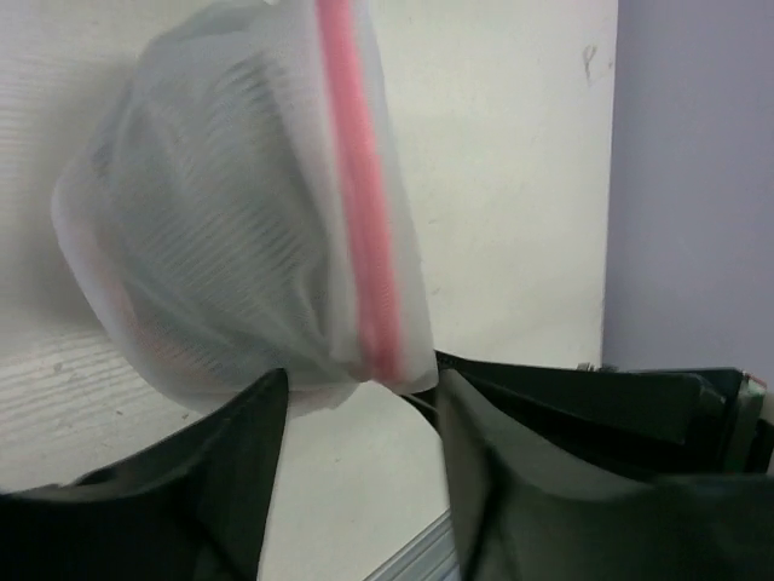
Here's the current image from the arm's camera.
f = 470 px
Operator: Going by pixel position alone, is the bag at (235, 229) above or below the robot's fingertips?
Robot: In the camera image, the bag at (235, 229) is above the robot's fingertips.
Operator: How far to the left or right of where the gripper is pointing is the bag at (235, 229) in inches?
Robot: I need to move sideways to line up with the bag at (235, 229), and the move is 1.6 inches left.
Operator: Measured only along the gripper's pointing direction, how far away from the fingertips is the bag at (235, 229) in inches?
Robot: Projected onto the approach axis, the distance from the fingertips to the bag at (235, 229) comes to 1.2 inches.
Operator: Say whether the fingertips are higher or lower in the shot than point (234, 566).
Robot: The fingertips are higher in the shot.
